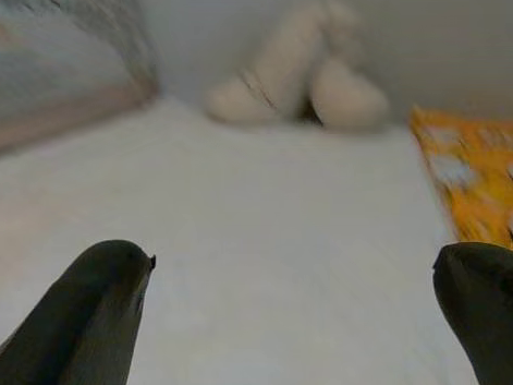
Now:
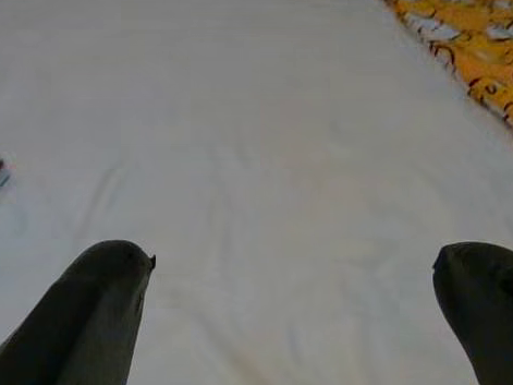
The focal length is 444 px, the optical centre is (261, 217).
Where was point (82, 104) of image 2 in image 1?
[76, 228]
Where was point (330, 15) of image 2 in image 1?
[352, 154]
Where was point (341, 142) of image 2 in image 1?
[283, 279]
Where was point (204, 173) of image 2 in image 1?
hidden
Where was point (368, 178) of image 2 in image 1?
[286, 318]
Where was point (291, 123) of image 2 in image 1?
[245, 258]
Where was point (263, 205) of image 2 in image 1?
[165, 334]
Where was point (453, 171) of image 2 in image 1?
[383, 320]
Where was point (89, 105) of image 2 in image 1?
[82, 230]
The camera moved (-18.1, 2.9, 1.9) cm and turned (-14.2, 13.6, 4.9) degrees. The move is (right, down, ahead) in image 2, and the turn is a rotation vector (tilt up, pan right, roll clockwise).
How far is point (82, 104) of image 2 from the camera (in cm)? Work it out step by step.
In image 1: (76, 228)
Lens distortion: small
With the camera's turn undone = (76, 228) rotated by (14.2, -13.6, -4.9) degrees = (-74, 133)
Shift in x = -74 − 82 = -156 px
Pixels from centre = -74 − 261 = -335 px
Depth = (focal length × move right − pixels from centre × move ahead) / shift = (444 × (-18.1) − (-335) × 1.9) / (-156) = (-8036.4 − (-636.5)) / (-156) = -7399.9 / (-156) = 47.4 cm
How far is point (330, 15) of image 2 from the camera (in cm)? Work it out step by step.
In image 1: (352, 154)
Lens distortion: small
With the camera's turn undone = (352, 154) rotated by (14.2, -13.6, -4.9) degrees = (237, 34)
Shift in x = 237 − 330 = -93 px
Pixels from centre = 237 − 261 = -24 px
Depth = (focal length × move right − pixels from centre × move ahead) / shift = (444 × (-18.1) − (-24) × 1.9) / (-93) = (-8036.4 − (-45.6)) / (-93) = -7990.8 / (-93) = 85.9 cm
